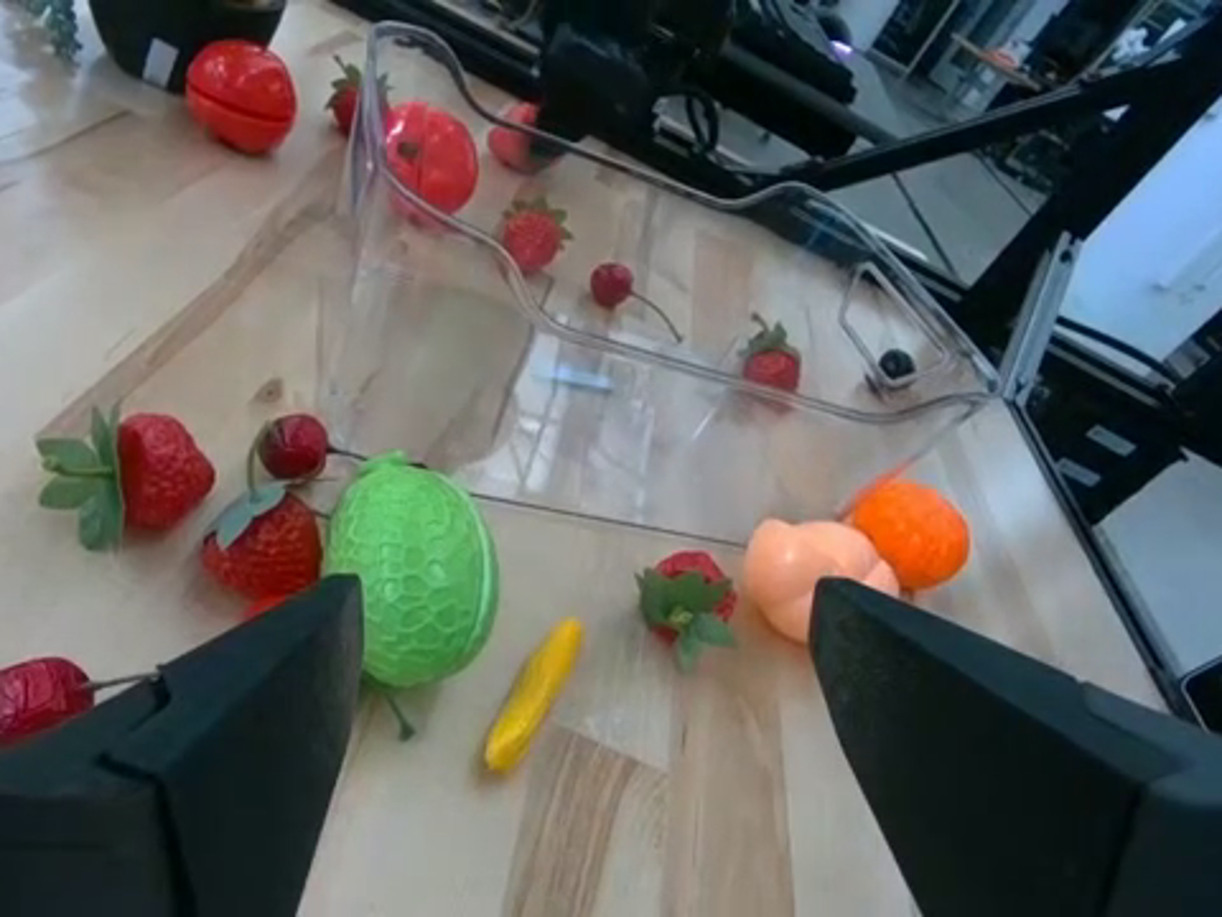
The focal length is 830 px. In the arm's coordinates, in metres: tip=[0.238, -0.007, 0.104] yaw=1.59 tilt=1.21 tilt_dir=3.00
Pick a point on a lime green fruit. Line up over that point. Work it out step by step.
Lime green fruit: pixel (411, 566)
Where the gripper would land: (374, 893)
Gap right in the picture ≈ -0.007 m (measured parallel to the ground, though from here the point appears right of the landing spot)
Gap up in the picture ≈ 0.066 m
Picture right, in the arm's axes = (cos(yaw), sin(yaw)) = (cos(1.59), sin(1.59)) = (-0.019, 1.000)
Picture up, in the arm's axes = (-sin(yaw), cos(yaw)) = (-1.000, -0.019)
Move = gap right × picture right + gap up × picture up = -0.007 × (-0.019, 1.000) + 0.066 × (-1.000, -0.019) = (-0.066, -0.008) m
Goal = tip + move = (0.238, -0.007) + (-0.066, -0.008) = (0.172, -0.015) m
Length of the move = √((-0.066)² + (-0.008)²) = 0.066 m
Lined up before moving (within 0.02 m)? 0.066 ≥ 0.02, so no
